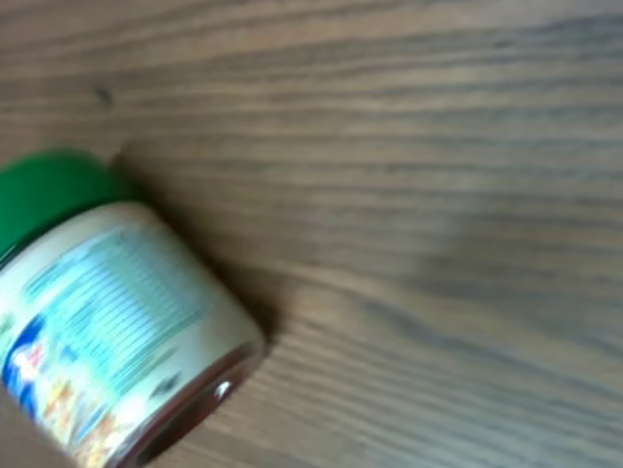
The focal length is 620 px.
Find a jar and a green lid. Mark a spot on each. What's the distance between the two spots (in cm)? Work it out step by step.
Jar: pixel (107, 329), depth ≈ 16.2 cm
Green lid: pixel (56, 184), depth ≈ 17.4 cm
Gap across the image ≈ 4.5 cm
Depth gap = 17.4 − 16.2 = 1.2 cm
Total distance = √(gap across the image² + depth gap²) = √(4.5² + 1.2²) = 4.7 cm
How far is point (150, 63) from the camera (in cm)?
20.6
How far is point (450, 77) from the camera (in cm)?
17.0
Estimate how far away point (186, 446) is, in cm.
24.4
